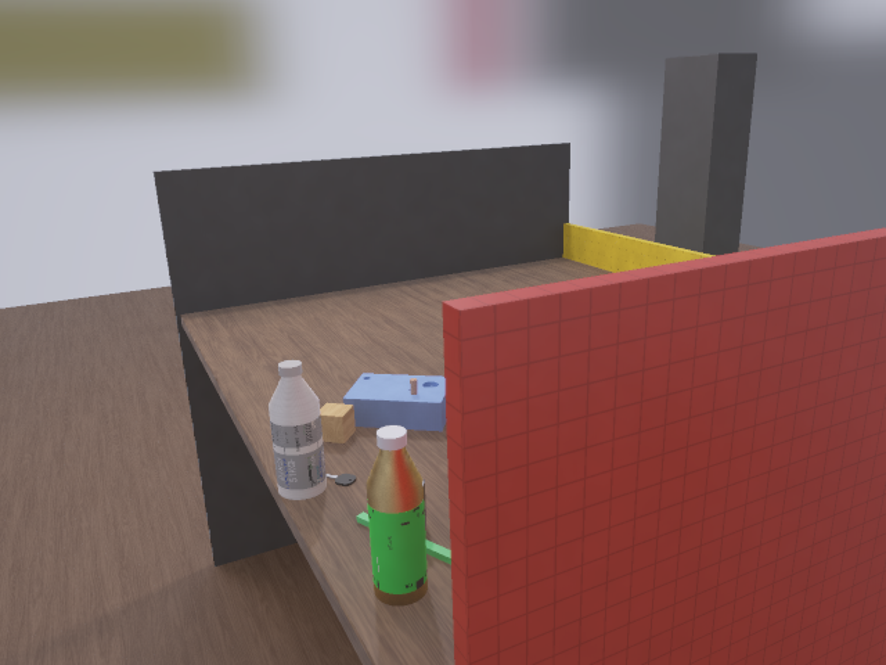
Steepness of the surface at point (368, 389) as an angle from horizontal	0 degrees
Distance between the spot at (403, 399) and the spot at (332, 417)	11.6 centimeters
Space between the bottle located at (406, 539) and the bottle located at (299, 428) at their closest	20.3 centimeters
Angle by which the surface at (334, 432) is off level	90 degrees
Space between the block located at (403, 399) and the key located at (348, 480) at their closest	15.6 centimeters
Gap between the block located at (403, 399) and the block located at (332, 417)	1.4 centimeters
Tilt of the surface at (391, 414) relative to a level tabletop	90 degrees
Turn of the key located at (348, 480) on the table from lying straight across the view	26 degrees
